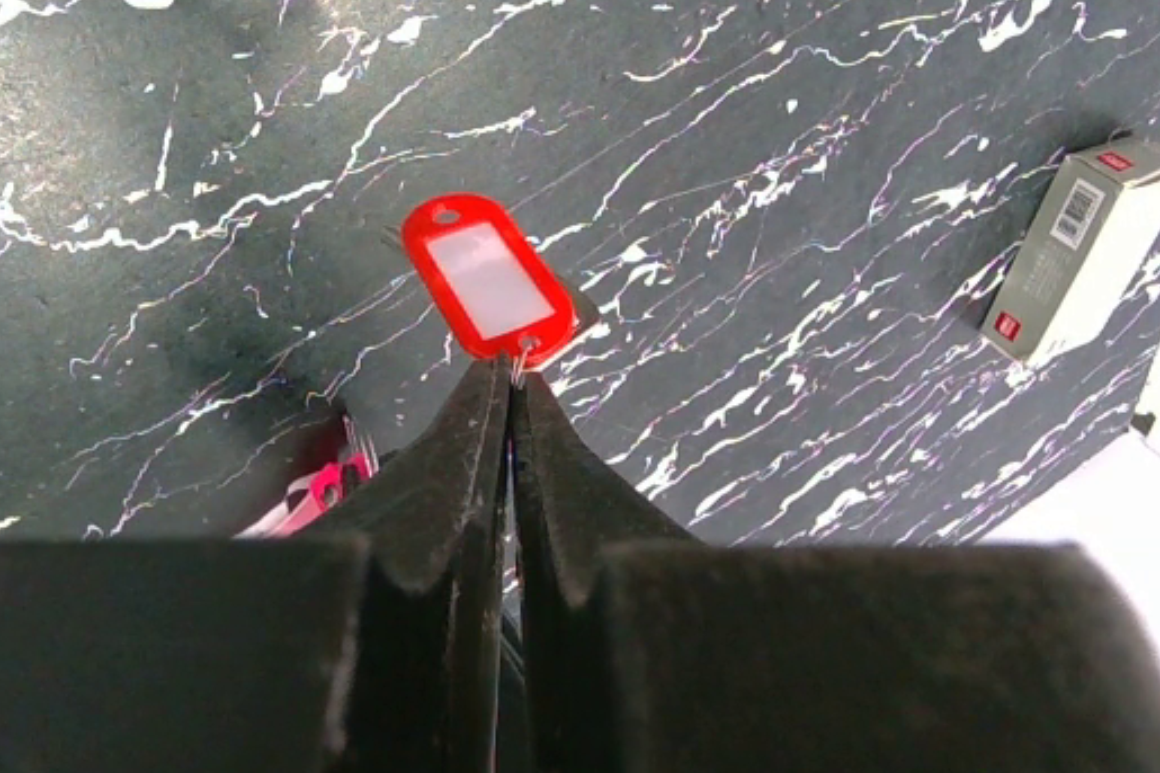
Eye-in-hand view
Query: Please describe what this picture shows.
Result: A dark gripper is positioned at a red key tag with a pale label on a dark, white-veined marbled surface, with a grey and white box to the right and a partly hidden pink object to the lower left.
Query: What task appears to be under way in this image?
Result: The gripper appears to be grasping a red tag by the small metal ring at its end.
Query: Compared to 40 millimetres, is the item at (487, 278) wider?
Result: Nope
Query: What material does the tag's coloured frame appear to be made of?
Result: Glossy plastic
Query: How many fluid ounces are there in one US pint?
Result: There are 16 US fluid ounces in one US pint.
